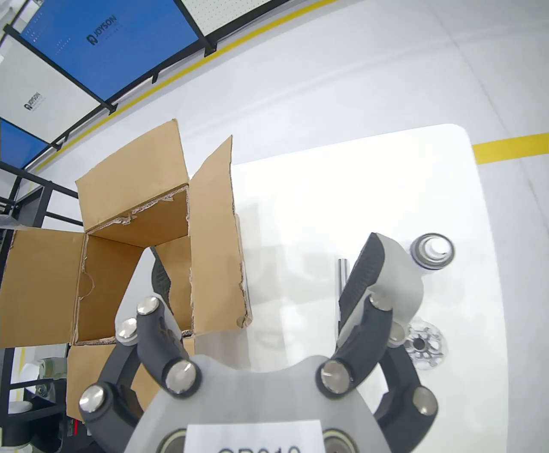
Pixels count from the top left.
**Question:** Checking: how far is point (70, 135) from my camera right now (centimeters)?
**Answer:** 279.1 cm

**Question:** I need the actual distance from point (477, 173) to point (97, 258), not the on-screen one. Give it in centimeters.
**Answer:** 72.1 cm

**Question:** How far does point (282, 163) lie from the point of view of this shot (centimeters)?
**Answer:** 47.1 cm

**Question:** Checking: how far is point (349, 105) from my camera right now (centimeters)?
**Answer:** 111.4 cm

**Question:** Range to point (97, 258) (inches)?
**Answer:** 16.9 in

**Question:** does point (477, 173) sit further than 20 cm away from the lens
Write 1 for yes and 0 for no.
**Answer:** 1

